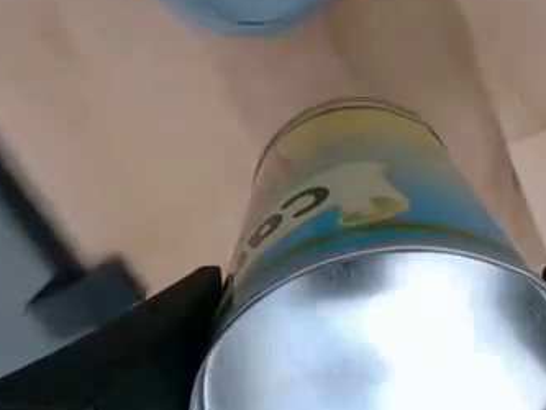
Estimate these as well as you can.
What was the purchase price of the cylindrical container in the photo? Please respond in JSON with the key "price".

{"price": "cannot be determined from the photo"}

camera to the yellow-and-blue can at pixel (384, 340) distance pls

0.078 meters

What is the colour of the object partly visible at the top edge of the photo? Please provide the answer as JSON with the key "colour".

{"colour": "blue"}

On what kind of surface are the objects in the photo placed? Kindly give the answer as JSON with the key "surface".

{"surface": "a light brown, wood-like surface"}

